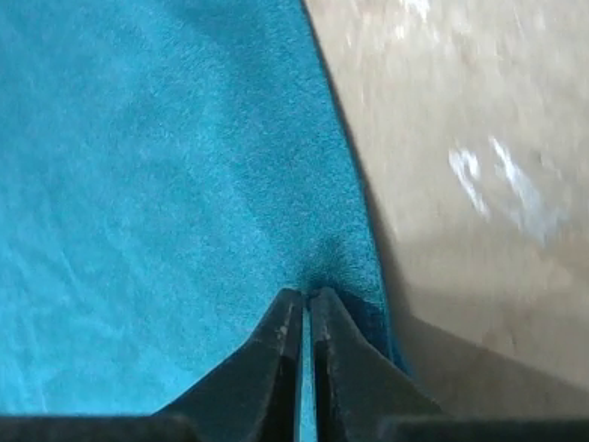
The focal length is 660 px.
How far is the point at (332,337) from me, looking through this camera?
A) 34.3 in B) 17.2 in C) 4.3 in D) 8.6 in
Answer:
C
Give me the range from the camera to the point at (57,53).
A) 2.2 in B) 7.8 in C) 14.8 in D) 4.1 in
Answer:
B
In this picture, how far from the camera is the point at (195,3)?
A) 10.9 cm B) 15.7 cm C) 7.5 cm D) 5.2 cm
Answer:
B
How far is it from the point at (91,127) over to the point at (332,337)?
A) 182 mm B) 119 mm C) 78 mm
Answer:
B
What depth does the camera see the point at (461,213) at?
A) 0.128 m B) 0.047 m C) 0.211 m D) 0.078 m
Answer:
A
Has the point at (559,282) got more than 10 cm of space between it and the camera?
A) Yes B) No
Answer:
A
